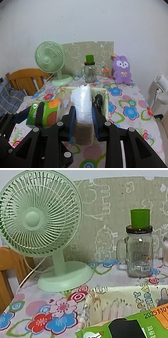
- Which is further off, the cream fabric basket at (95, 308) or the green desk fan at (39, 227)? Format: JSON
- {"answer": "green desk fan"}
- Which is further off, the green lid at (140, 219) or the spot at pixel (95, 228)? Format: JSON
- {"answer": "spot at pixel (95, 228)"}
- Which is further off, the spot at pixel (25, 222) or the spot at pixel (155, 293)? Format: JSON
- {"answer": "spot at pixel (25, 222)"}
